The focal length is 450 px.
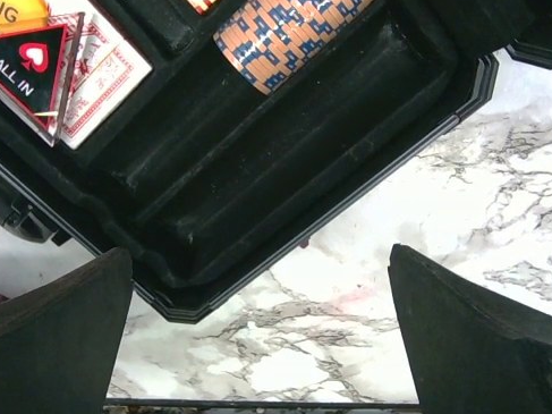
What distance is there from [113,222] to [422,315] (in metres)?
0.181

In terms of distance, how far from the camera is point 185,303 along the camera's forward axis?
25.5cm

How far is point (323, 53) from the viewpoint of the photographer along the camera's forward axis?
0.705ft

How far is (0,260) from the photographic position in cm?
30.6

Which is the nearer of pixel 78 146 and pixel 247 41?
pixel 247 41

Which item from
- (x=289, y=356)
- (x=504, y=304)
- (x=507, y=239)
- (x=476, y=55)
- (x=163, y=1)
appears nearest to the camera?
(x=504, y=304)

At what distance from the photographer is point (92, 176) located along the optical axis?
25.0 centimetres

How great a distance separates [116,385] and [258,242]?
194 millimetres

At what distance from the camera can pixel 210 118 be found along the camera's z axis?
0.248 m

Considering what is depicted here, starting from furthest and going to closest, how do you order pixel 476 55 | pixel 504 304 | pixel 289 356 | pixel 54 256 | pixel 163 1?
pixel 289 356 > pixel 54 256 > pixel 163 1 > pixel 476 55 > pixel 504 304

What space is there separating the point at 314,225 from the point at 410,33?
0.107 meters

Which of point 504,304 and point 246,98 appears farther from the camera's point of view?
point 246,98

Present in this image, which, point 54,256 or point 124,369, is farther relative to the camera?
point 124,369

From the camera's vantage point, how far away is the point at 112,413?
0.362 m

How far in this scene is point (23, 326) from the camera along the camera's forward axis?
0.085 m

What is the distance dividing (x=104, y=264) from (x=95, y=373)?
0.095 feet

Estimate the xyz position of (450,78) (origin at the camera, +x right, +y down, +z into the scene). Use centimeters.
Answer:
(8.3, -6.1, 20.9)

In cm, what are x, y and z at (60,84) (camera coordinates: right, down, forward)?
(-10.9, -6.2, 22.2)

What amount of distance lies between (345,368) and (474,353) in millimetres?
260

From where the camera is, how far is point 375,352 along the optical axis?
1.056ft

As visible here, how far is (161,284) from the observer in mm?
255

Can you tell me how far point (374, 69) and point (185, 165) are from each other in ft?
0.379

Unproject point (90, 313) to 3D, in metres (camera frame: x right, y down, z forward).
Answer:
(-0.048, 0.027, 0.115)
